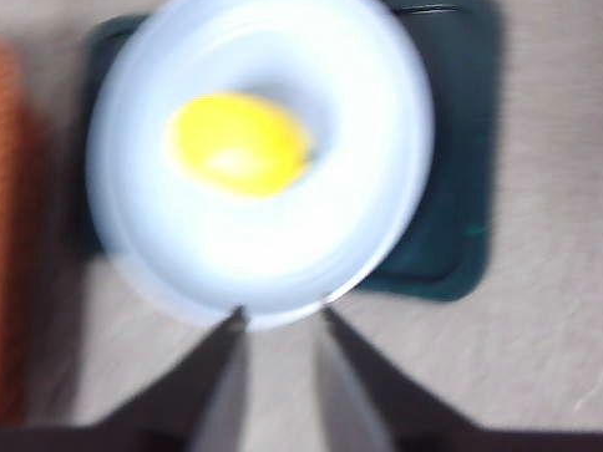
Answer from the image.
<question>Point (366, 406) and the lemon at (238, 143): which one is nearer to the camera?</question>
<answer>That would be point (366, 406).</answer>
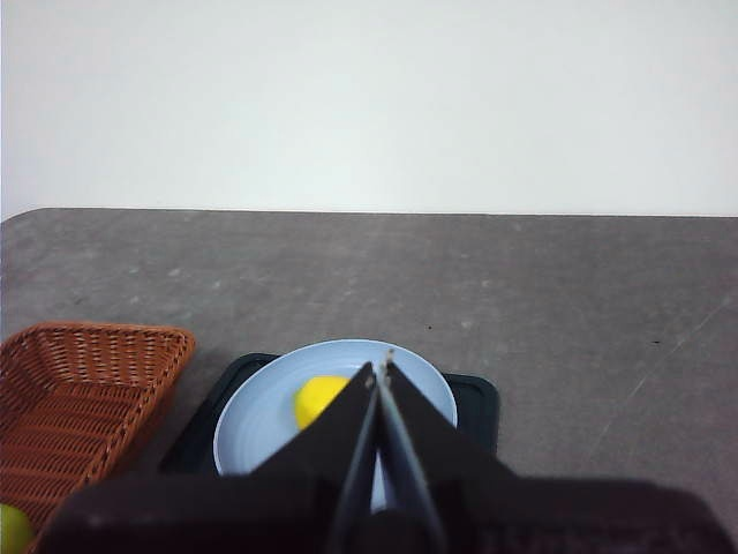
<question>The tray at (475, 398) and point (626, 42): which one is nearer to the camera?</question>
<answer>That would be the tray at (475, 398).</answer>
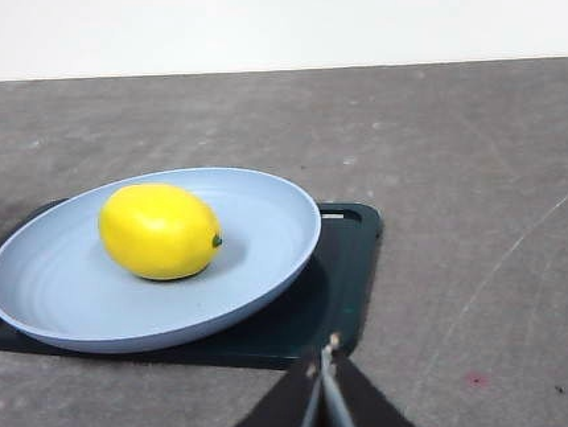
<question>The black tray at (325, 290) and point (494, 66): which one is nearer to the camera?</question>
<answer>That would be the black tray at (325, 290).</answer>
